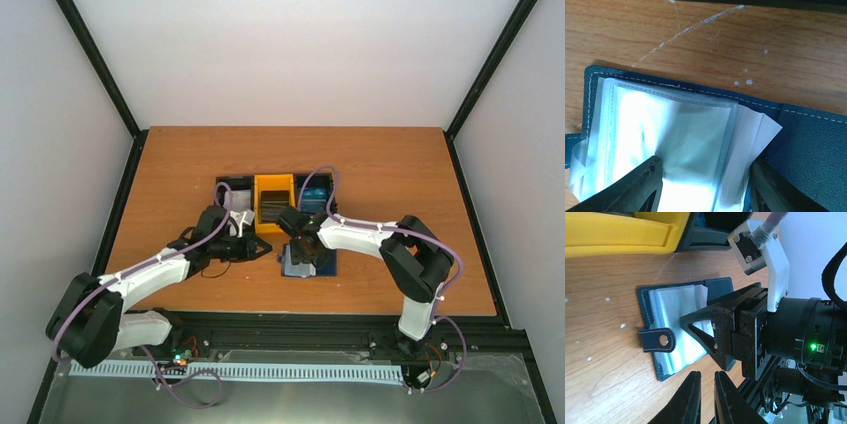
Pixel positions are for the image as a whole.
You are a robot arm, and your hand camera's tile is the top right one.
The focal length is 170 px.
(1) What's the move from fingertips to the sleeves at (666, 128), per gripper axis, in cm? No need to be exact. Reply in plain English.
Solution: 2 cm to the left, 2 cm up and 0 cm forward from the fingertips.
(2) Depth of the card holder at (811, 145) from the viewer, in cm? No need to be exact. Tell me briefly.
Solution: Somewhere near 9 cm.
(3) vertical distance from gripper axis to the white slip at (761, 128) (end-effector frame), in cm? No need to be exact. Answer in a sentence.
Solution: Move 2 cm up.
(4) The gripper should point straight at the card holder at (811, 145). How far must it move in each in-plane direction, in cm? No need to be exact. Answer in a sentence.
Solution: Translate 5 cm to the right and 1 cm up.
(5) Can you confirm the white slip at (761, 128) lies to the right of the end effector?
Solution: yes
